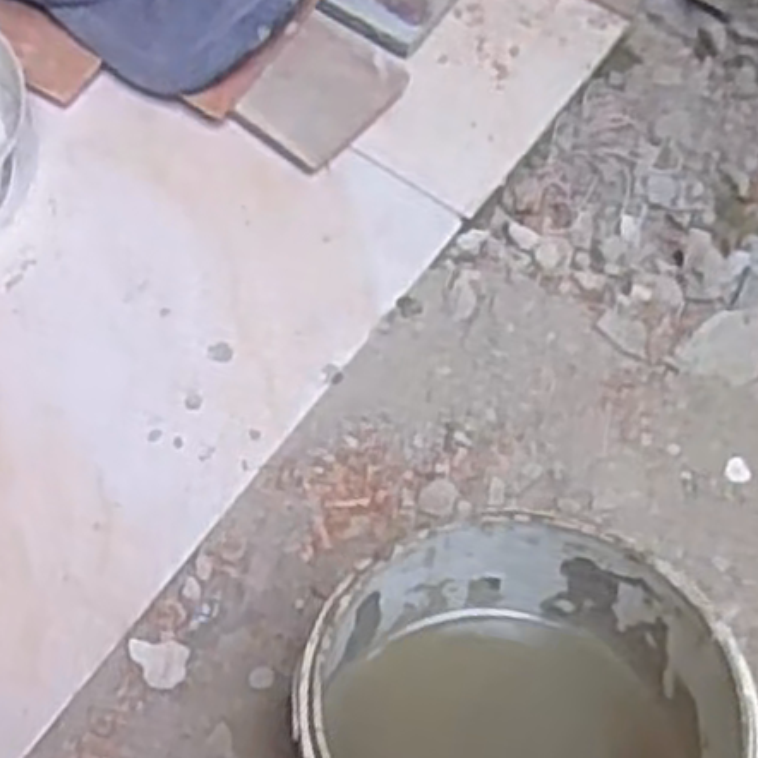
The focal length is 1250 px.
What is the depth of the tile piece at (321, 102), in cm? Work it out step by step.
Endpoints: (362, 38), (279, 155)
Real size ≈ 9.3 cm
Apparent size = √((362 − 279)² + (155 − 38)²) = 143 px
Depth = focal length × real size ÷ apparent size = 1250 × 9.3 ÷ 143 = 81.3 cm
